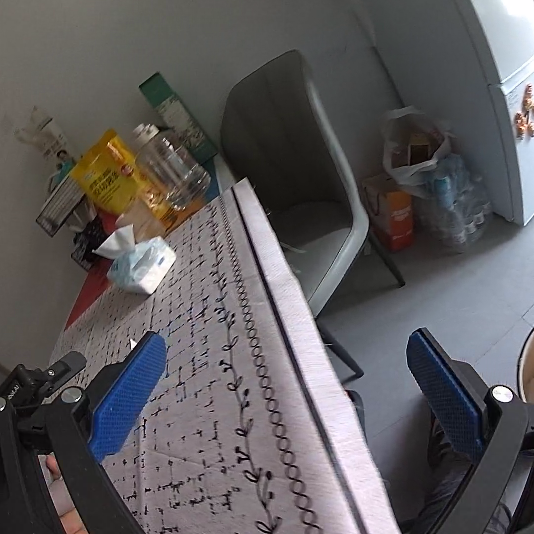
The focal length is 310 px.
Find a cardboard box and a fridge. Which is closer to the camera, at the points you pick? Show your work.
Cardboard box: pixel (388, 203), depth ≈ 110.3 cm
Fridge: pixel (476, 44), depth ≈ 57.4 cm
Compare the depths: 57.4 < 110.3
Closer to the camera: fridge
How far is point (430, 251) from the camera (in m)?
1.13
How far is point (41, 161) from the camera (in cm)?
84.0
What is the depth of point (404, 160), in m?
1.02
